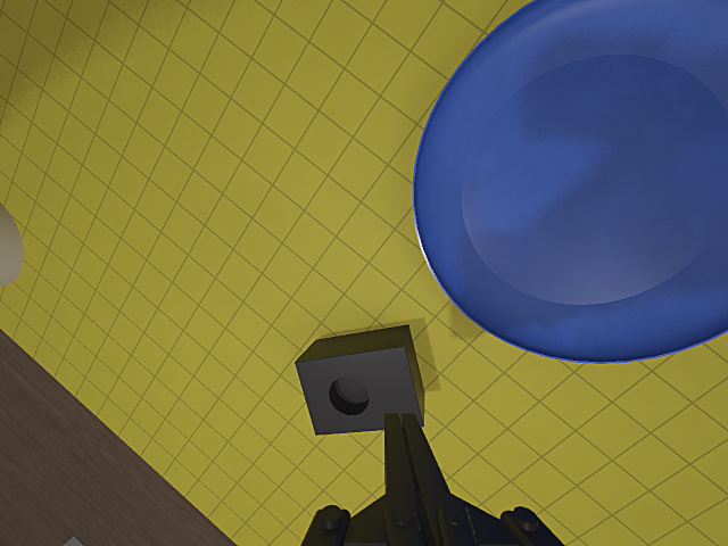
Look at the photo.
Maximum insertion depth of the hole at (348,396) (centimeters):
1.3
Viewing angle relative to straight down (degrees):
16
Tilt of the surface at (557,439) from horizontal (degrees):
0
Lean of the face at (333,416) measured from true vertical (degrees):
89
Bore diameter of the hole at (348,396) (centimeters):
2.7
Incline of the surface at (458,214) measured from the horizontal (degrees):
12
